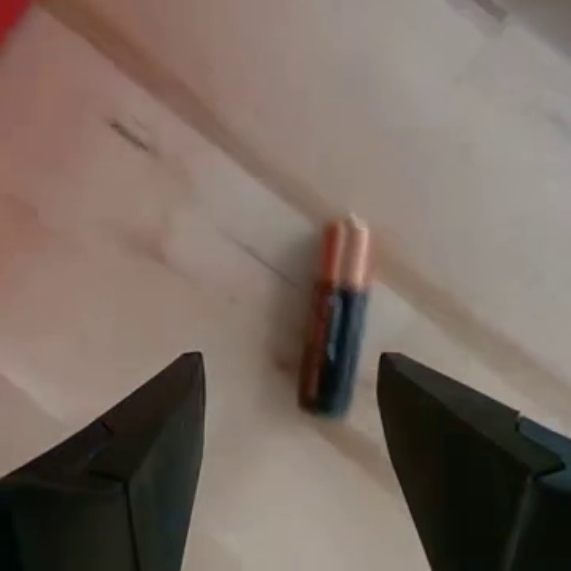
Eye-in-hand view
Q1. What is the forward (approach-axis) distance from the jaw tips to the loose battery?
A1. about 22 mm

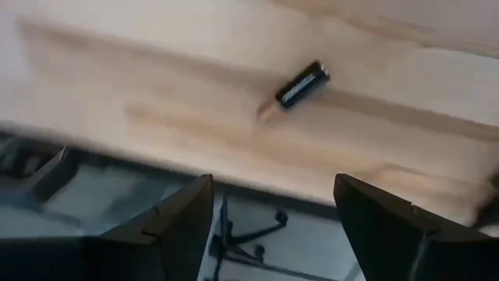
Q2. What is the forward (approach-axis) distance from the jaw tips to the lone battery at pixel (x=302, y=86)?
A2. about 61 mm

